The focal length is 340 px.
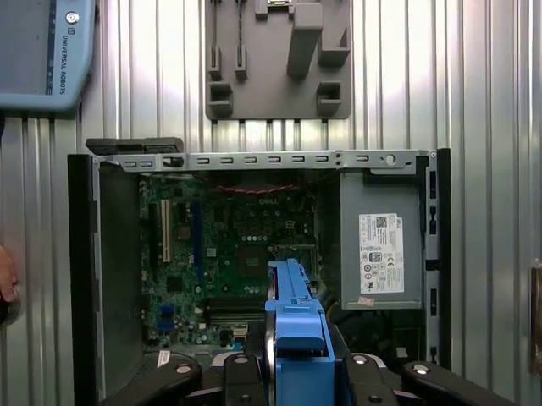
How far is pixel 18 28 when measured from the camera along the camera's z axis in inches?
17.78

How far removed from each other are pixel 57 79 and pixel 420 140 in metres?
0.515

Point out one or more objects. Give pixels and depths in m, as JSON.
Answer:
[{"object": "grey fixture", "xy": [279, 59], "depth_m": 0.478}, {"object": "ribbed metal table", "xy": [491, 85], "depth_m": 0.485}, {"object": "grey power-supply box", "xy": [381, 255], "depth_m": 0.327}, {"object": "blue carrier rail", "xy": [296, 325], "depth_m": 0.125}, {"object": "green motherboard", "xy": [238, 245], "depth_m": 0.468}]

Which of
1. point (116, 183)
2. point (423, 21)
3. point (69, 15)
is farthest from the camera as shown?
point (423, 21)

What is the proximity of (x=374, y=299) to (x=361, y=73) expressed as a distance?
0.328 m

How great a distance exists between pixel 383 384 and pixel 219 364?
0.171 ft

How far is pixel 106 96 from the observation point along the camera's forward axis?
1.592 ft

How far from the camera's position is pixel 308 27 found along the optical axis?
0.340 m

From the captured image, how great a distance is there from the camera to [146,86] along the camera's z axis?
48.5 centimetres

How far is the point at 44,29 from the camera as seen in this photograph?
450 mm

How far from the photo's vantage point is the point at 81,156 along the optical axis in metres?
0.312

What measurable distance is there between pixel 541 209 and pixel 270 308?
0.523m

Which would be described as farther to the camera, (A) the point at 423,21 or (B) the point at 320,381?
(A) the point at 423,21

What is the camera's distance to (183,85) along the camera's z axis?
1.593 feet

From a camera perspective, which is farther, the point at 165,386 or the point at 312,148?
the point at 312,148

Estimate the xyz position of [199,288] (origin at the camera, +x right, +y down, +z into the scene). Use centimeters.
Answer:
(-10.0, 11.4, 46.7)

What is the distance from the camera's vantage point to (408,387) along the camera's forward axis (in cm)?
10.3

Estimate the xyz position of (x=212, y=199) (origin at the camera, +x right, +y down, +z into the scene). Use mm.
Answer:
(-81, -11, 468)
